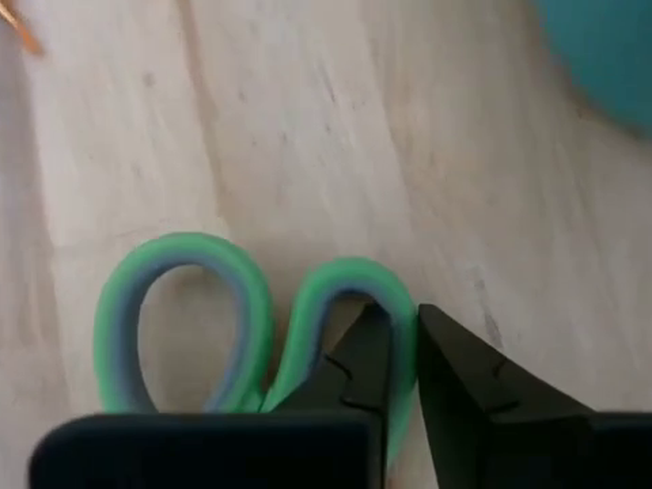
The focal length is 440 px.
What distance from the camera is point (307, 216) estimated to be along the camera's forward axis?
0.12 metres

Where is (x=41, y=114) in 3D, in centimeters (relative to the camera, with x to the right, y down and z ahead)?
(-7.8, -3.5, 12.5)

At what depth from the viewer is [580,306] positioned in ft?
0.36

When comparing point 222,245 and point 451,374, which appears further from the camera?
point 222,245

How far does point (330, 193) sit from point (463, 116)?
0.04 m

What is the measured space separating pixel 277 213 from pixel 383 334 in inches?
1.88

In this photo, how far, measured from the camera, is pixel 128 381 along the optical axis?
0.332ft

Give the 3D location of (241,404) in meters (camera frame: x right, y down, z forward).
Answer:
(-0.019, 0.035, 0.099)

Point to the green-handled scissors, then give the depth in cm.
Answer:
(246,326), 10.1 cm

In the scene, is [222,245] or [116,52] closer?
[222,245]

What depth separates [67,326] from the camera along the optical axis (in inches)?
4.52

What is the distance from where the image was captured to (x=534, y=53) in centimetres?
12.2

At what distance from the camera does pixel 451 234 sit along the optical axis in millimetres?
114

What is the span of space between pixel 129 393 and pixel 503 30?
137 millimetres

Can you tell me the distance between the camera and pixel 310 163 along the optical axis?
0.392 feet

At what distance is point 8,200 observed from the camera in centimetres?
12.1

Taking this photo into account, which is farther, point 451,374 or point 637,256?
point 637,256

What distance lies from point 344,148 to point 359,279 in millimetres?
40
